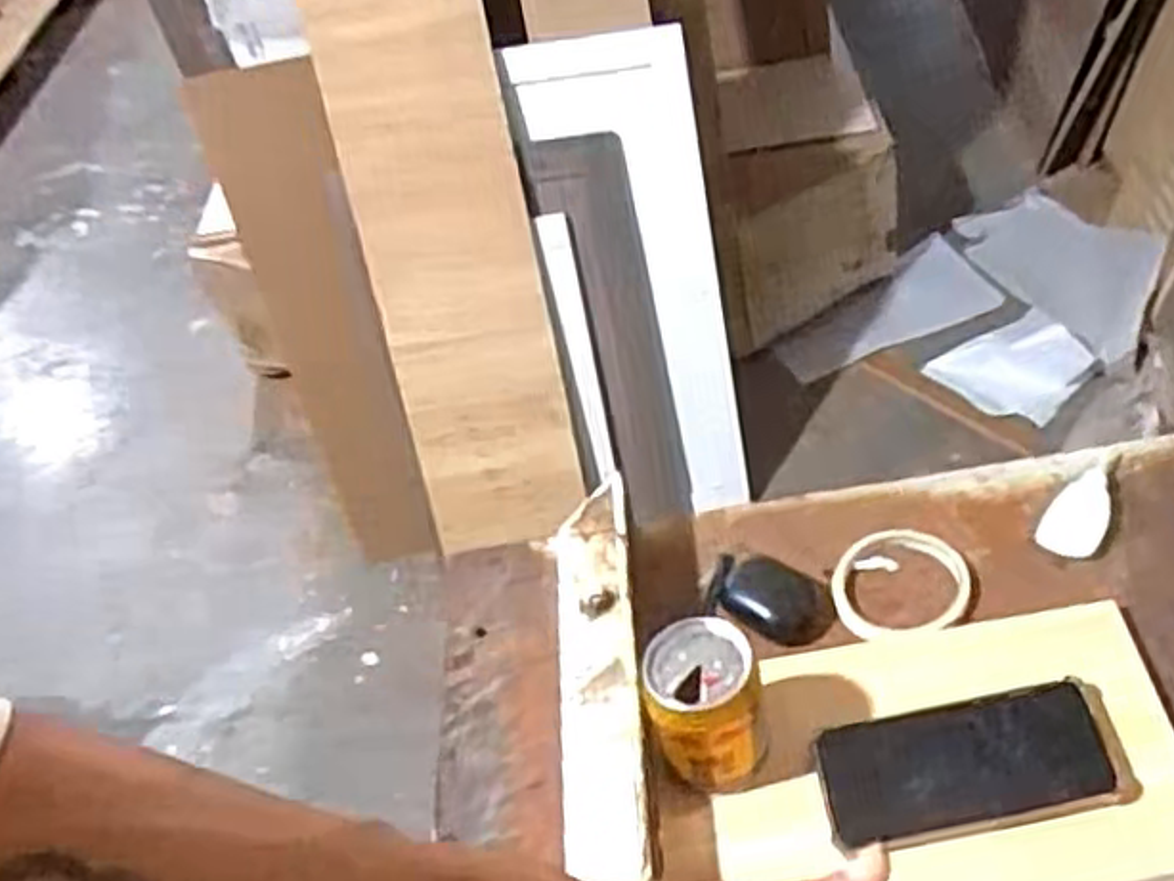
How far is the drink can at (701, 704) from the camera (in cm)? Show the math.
Edges: (701, 615), (701, 792)
Physical size ≈ 10.0 cm
Size in pixels = 792 − 615 = 177 px
Focal length ≈ 1180 px
Depth = focal length × physical size ÷ size in pixels = 1180 × 10.0 ÷ 177 = 66.7 cm
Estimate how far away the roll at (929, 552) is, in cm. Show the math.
Edges: (829, 584), (974, 584)
Physical size ≈ 9.6 cm
Size in pixels = 974 − 829 = 145 px
Depth = focal length × physical size ÷ size in pixels = 1180 × 9.6 ÷ 145 = 78.1 cm
